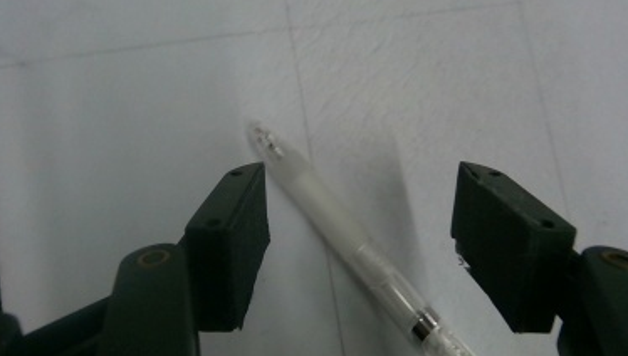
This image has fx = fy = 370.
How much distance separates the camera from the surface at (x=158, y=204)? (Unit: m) 0.129 metres
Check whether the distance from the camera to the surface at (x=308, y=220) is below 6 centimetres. No
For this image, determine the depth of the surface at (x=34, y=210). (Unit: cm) 12.7 centimetres
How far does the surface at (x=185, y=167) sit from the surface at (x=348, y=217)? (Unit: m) 0.060 metres
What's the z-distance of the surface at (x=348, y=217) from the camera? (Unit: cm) 13.1 centimetres
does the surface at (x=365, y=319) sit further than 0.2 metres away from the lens No
